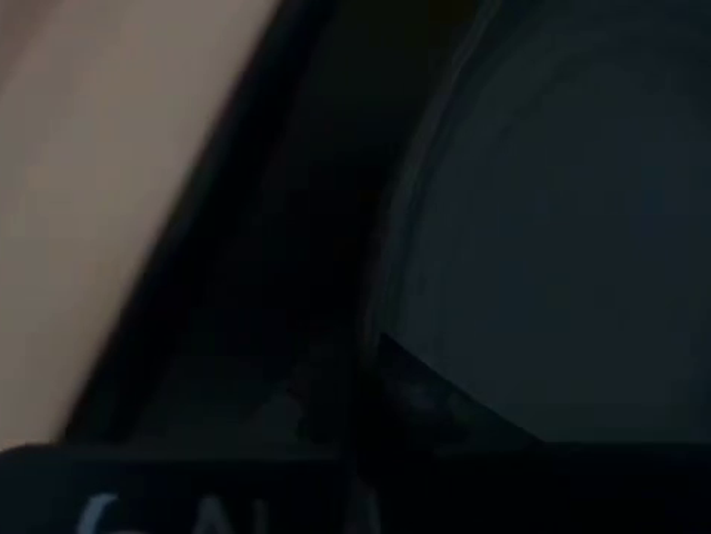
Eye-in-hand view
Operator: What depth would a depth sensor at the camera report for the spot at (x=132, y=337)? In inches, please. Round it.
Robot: About 6 in.
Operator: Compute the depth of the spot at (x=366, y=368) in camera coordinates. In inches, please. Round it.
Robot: About 3 in.
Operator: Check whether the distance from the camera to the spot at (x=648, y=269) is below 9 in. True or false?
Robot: True.
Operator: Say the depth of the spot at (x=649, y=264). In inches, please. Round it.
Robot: About 6 in.
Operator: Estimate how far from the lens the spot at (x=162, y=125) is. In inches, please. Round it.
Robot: About 6 in.
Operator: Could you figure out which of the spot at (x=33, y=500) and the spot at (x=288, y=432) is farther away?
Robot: The spot at (x=288, y=432).
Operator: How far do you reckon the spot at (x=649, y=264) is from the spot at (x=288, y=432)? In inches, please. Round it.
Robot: About 6 in.
